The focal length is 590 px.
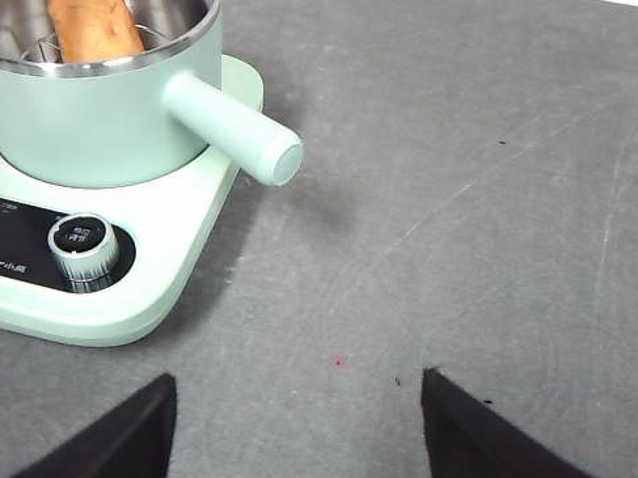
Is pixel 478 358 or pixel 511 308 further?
pixel 511 308

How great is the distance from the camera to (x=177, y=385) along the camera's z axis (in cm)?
33.9

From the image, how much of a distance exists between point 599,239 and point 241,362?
0.918 feet

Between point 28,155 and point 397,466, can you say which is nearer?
point 397,466

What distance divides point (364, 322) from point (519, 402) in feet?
0.335

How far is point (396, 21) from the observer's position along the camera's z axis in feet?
2.050

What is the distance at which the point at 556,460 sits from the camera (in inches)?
3.42

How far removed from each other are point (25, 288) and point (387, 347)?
0.211 meters

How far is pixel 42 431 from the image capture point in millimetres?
314

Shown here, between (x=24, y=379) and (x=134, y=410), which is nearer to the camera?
(x=134, y=410)

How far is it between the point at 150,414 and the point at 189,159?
29.5cm

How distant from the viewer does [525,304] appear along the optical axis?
40.1cm

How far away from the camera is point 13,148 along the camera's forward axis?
349mm

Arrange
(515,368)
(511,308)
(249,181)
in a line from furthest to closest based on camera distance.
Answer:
(249,181), (511,308), (515,368)

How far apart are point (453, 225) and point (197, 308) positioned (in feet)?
0.650

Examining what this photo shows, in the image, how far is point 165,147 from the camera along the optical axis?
0.355 metres

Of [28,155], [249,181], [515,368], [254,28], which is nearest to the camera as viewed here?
[28,155]

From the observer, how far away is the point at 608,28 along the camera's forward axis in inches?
25.69

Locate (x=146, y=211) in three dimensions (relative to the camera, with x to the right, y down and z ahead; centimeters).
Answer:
(-10.4, -1.7, 35.1)

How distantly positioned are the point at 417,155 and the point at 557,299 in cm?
16.0

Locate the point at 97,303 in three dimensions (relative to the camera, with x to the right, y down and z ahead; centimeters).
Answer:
(-11.6, 3.4, 30.6)

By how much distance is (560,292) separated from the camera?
41.0 cm

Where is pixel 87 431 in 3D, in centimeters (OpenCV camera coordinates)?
(-3.7, 3.1, 9.3)
